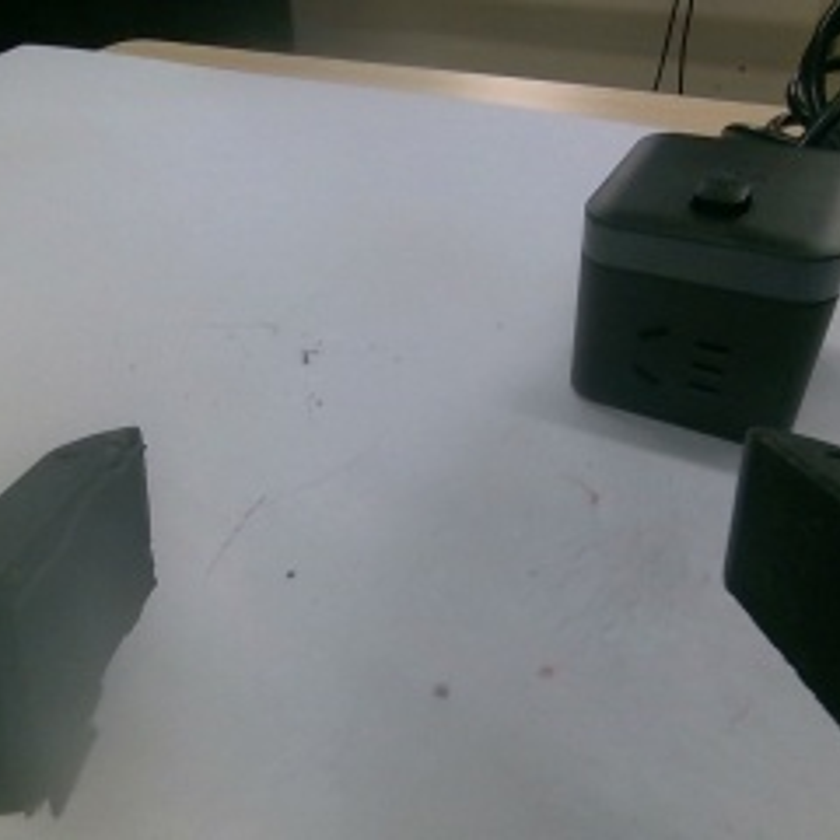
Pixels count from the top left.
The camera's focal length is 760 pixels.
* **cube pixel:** (715, 288)
